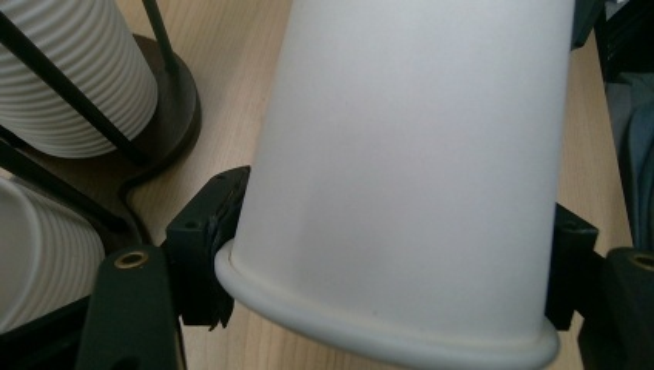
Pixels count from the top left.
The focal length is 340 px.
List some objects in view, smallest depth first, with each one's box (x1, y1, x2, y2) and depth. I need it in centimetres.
- white ribbed cup: [0, 179, 103, 333], 12.3 cm
- white ribbed cup: [0, 0, 157, 157], 13.7 cm
- black metal cup rack: [0, 0, 201, 254], 17.5 cm

